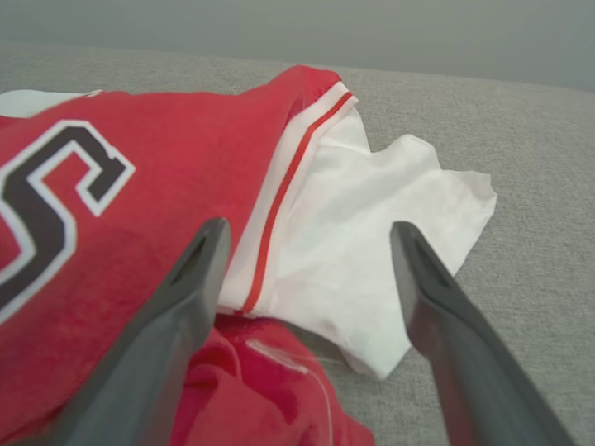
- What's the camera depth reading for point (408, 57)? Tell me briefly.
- Close to 515 millimetres.
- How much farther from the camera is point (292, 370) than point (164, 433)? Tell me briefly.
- Approximately 42 millimetres.
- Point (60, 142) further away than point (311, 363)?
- no
